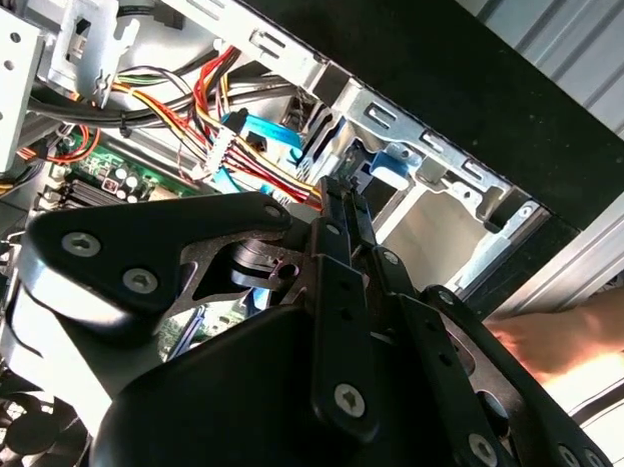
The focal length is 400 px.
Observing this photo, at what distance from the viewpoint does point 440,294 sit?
12.2 centimetres

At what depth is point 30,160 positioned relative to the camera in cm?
26.2

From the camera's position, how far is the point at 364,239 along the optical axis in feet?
0.450

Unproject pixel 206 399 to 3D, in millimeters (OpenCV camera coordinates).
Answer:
(-16, 26, 61)

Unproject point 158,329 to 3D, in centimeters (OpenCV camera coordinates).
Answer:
(-2.9, 1.8, 7.4)

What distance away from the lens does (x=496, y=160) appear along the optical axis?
0.151 meters

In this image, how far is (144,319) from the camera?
6.8 centimetres

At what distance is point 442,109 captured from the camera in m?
0.140

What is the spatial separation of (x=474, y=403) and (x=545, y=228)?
120 mm

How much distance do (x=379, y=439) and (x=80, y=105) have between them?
24.9cm

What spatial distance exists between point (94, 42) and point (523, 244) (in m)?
0.250

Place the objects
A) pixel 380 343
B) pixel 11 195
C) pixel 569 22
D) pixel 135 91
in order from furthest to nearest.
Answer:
pixel 11 195 > pixel 569 22 > pixel 135 91 > pixel 380 343

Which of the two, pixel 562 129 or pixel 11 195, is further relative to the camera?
pixel 11 195

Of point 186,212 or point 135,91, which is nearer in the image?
point 186,212

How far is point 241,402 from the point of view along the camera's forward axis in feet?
0.208

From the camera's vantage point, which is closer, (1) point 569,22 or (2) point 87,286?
(2) point 87,286

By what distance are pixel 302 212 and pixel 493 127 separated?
76 mm

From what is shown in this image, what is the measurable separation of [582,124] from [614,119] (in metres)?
0.246

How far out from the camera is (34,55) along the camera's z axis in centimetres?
13.5

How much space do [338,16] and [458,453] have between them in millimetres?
120

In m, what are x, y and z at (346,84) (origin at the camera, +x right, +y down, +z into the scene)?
(0.012, -0.053, 0.139)

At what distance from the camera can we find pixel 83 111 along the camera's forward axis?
0.762 feet

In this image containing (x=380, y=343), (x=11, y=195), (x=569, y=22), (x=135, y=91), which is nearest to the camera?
(x=380, y=343)
